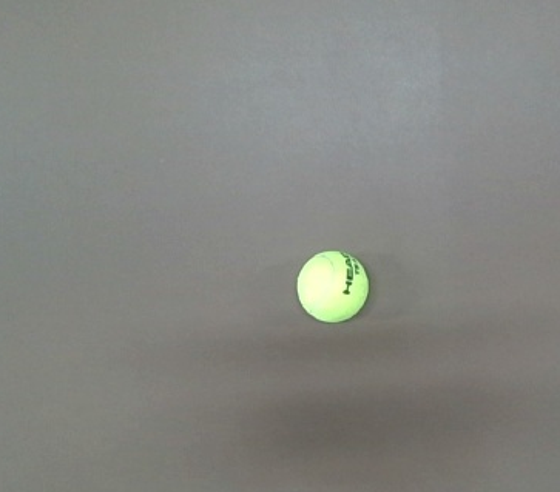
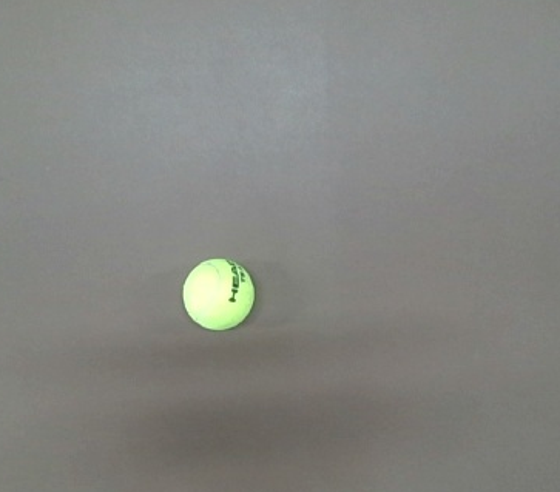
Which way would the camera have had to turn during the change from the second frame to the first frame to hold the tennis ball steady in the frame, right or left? Right
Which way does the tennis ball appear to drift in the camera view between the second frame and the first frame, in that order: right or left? Right
